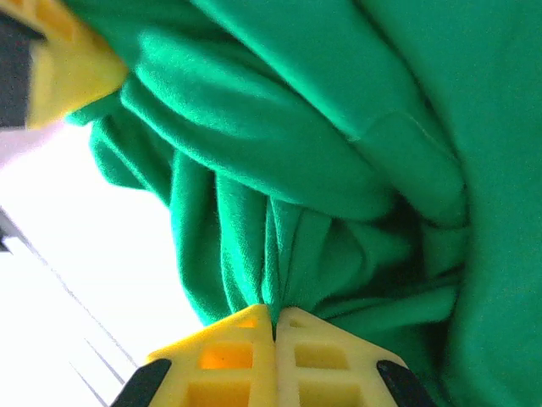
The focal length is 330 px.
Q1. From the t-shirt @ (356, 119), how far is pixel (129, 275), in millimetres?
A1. 229 millimeters or so.

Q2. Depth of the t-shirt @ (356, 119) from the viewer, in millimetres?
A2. 91 millimeters, roughly.

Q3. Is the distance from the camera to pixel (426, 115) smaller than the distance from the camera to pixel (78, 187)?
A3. Yes.

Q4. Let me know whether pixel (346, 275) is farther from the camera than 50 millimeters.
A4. Yes.

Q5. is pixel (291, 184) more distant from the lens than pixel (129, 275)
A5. No.

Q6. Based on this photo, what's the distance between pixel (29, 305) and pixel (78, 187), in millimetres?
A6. I'd say 126 millimeters.

